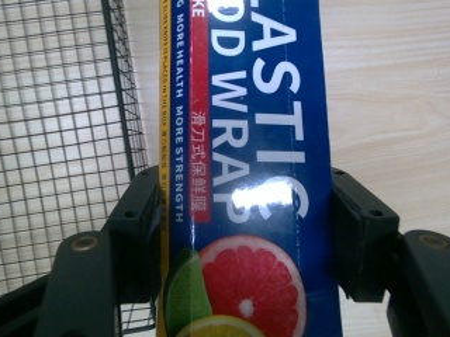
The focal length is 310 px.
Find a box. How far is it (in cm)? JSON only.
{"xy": [251, 284], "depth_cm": 7.6}
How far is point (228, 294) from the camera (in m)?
0.074
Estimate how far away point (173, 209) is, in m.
0.080
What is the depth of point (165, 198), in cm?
8.3
